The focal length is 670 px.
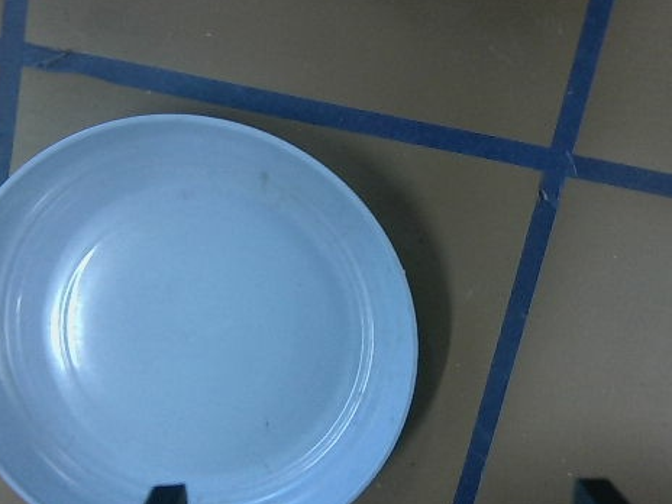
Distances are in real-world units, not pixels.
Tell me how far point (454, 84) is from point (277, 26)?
78 mm

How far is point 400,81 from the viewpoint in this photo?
0.936ft

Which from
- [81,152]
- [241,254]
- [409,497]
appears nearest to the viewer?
[81,152]

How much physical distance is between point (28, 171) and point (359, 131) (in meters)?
0.137

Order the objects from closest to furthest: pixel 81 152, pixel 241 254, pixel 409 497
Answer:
pixel 81 152, pixel 241 254, pixel 409 497

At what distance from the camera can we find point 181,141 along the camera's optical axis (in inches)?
10.99

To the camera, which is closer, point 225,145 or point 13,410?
point 225,145

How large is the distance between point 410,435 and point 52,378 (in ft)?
0.552

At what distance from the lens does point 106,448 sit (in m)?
0.315

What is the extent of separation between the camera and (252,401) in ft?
1.022

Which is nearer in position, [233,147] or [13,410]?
[233,147]

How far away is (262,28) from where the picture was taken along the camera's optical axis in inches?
11.08

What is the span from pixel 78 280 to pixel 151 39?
10.9 centimetres

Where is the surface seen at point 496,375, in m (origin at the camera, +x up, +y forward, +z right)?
(-0.057, 0.312, 0.074)

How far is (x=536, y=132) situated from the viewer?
28.9 centimetres

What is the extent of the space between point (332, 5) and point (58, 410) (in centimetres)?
21.9

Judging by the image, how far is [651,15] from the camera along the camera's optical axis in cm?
27.9

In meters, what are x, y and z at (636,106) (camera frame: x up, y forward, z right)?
(0.062, 0.287, 0.127)

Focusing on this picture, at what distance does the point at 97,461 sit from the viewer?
0.315 m

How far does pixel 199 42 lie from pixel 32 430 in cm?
19.0

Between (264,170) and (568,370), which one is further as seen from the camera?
(568,370)

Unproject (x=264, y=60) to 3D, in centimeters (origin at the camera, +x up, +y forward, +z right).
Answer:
(8.1, 28.4, -3.0)

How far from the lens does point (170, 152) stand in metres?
0.282
